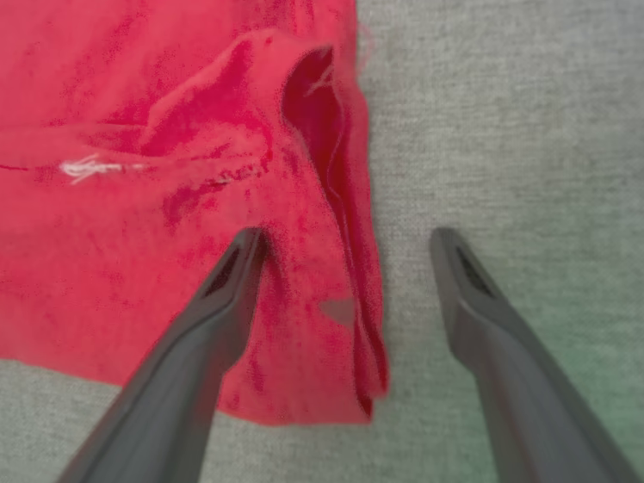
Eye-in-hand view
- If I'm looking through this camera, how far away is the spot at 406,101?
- about 10.2 cm
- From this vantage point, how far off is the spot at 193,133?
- about 11.6 cm
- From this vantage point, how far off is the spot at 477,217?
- about 9.6 cm
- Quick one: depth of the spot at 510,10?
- about 9.6 cm
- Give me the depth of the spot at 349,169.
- about 10.2 cm
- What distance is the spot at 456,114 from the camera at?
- about 9.8 cm
